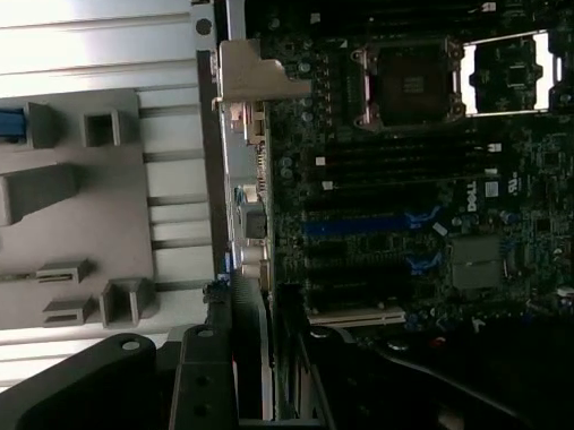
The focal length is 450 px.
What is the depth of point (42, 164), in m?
0.390
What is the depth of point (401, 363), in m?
0.094
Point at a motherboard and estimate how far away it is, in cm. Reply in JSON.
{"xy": [422, 198], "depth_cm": 38.5}
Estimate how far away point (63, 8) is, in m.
0.384
